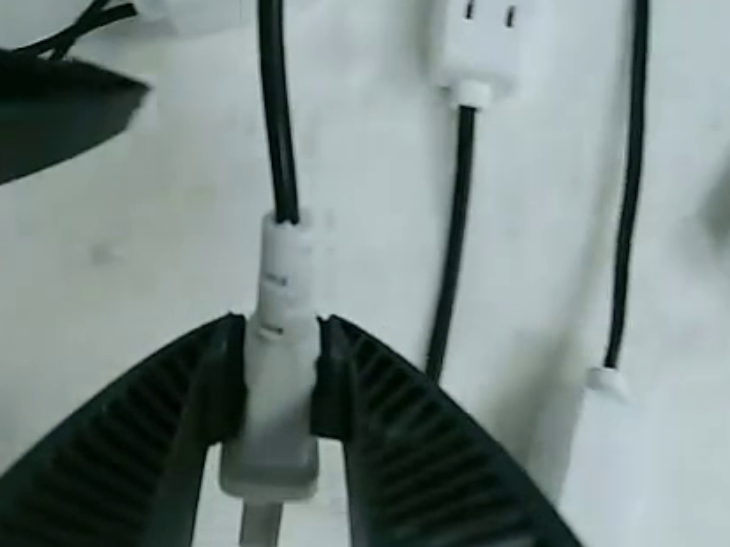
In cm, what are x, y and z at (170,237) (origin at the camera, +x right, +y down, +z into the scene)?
(-5.8, -1.1, 23.3)

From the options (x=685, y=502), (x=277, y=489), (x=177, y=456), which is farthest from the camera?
(x=685, y=502)

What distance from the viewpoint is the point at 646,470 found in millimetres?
229

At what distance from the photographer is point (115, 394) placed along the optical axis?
4.29 inches

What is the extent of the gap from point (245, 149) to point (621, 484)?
136 mm

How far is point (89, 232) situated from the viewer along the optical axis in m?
0.23

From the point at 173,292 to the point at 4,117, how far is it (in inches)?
5.21

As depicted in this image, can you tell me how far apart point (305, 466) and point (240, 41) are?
159mm

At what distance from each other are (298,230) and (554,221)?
0.442 feet

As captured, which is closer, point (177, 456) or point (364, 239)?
point (177, 456)

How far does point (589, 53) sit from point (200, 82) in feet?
0.40

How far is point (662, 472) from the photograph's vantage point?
22.9 cm

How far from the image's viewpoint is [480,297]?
235 millimetres

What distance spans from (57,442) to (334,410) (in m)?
0.04

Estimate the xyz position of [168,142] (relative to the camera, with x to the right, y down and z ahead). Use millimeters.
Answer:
(-60, -40, 239)

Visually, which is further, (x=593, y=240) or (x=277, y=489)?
(x=593, y=240)

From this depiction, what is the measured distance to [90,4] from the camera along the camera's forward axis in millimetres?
253

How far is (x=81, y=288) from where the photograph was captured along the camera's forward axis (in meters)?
0.23

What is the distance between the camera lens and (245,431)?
12.6cm

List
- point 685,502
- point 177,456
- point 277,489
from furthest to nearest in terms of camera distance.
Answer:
point 685,502 > point 277,489 > point 177,456

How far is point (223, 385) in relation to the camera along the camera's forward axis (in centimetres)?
12.1

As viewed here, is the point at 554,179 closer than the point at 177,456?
No

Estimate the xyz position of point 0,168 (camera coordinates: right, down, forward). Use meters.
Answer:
(-0.049, -0.014, 0.104)
